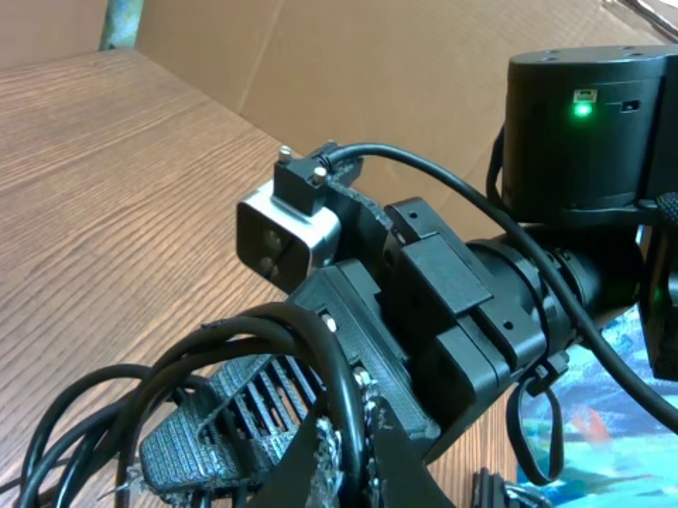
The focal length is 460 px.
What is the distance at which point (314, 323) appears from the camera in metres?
0.100

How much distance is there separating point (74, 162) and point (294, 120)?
1.150ft

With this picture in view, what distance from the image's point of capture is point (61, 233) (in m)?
0.474

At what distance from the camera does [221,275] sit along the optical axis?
530 mm

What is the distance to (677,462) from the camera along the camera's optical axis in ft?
2.885

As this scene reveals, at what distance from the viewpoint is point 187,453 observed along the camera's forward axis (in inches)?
4.95

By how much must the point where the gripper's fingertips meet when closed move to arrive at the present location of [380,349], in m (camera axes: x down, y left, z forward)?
(-0.005, -0.009, 0.045)

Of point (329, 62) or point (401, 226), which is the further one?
point (329, 62)

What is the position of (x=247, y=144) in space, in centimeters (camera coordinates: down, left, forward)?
(-17.7, 14.6, 75.2)

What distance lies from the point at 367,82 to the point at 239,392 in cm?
65.5

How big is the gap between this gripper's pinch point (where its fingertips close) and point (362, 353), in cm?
4.5

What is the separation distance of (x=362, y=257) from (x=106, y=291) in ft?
1.182

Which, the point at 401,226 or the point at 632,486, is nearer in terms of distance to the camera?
the point at 401,226

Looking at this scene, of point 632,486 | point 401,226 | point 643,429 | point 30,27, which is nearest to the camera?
point 401,226

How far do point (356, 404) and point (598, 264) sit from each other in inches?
5.41

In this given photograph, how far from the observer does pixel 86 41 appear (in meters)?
0.719

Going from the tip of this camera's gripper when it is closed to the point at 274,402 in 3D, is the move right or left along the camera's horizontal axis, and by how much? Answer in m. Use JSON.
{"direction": "left", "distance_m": 0.022}

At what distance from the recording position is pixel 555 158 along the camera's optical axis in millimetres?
158

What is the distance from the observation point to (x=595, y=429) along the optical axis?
91.7cm

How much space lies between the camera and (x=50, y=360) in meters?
0.382

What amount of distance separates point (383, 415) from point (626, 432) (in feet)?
3.429

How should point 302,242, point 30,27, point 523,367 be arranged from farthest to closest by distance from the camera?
1. point 30,27
2. point 302,242
3. point 523,367

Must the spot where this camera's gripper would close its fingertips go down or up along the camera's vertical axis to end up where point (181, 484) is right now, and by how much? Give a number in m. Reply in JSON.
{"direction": "down", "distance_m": 0.027}

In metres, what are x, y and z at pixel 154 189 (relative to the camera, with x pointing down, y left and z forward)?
(-0.080, 0.227, 0.579)

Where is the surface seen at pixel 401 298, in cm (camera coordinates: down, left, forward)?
(1.4, -2.0, 14.4)

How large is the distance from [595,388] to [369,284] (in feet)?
2.957

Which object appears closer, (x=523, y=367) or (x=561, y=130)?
(x=523, y=367)
